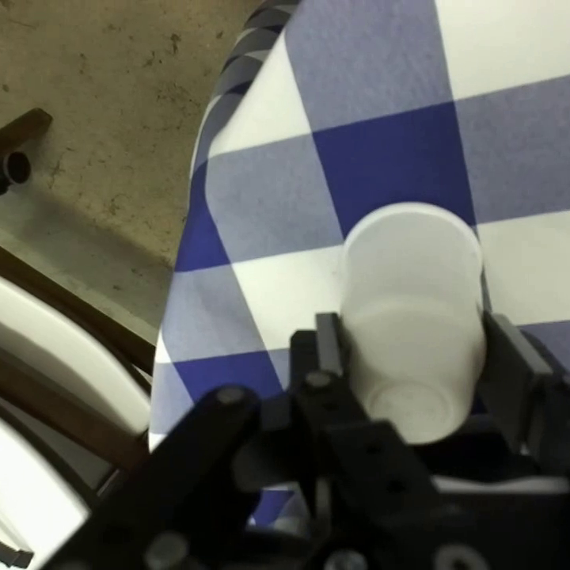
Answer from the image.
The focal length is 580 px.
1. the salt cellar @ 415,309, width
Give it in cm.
3.8 cm
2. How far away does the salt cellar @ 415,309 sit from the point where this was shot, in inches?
6.1 in
